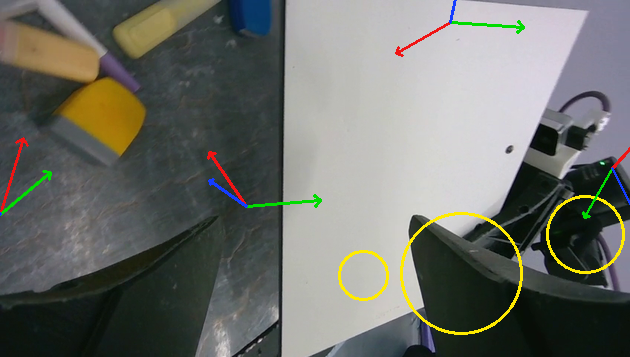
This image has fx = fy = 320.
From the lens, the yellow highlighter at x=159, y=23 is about 25 cm away.
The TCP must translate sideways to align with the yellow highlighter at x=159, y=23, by 12 cm left.
